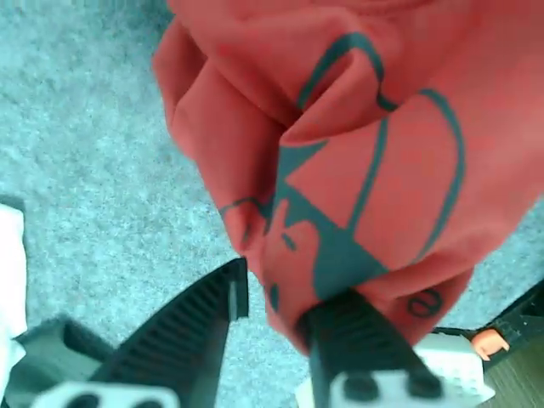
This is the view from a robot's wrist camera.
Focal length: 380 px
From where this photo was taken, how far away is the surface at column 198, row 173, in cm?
Approximately 18.1 cm.
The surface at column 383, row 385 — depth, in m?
Roughly 0.075 m from the viewpoint.
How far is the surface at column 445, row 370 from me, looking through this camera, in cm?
Looks like 23.3 cm.
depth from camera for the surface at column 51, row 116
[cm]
Somewhere near 16.4 cm.
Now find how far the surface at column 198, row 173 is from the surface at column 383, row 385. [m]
That's roughly 0.130 m.
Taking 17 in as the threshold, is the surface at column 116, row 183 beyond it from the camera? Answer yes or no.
no
